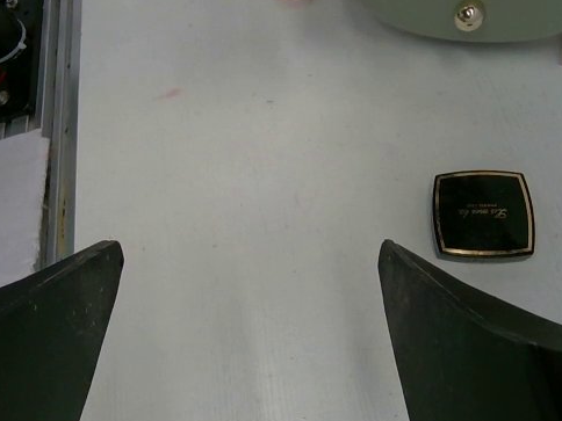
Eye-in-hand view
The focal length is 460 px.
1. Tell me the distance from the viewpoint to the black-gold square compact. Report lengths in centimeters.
approx. 32.2 centimeters
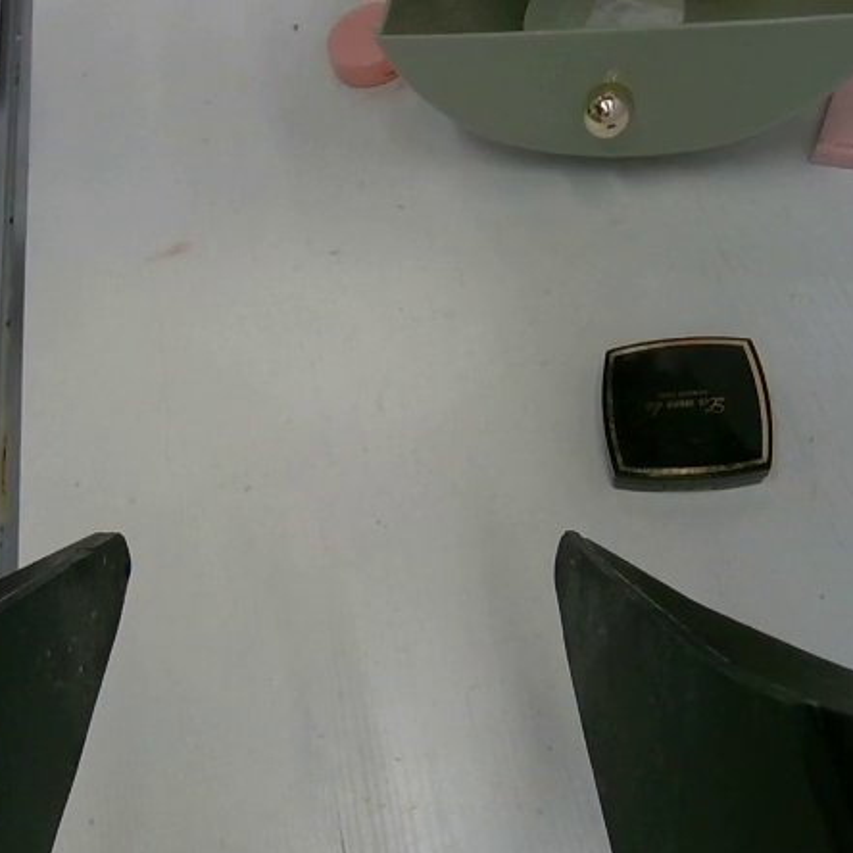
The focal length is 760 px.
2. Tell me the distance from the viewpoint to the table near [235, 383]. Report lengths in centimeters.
approx. 40.9 centimeters
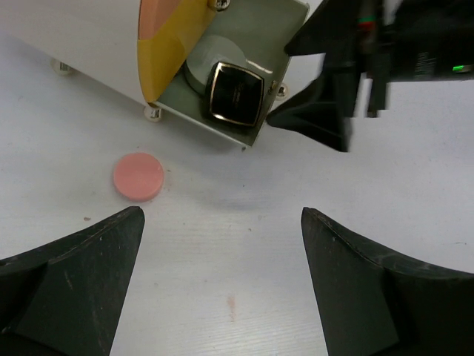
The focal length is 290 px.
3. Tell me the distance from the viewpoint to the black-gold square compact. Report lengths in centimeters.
approx. 33.1 centimeters
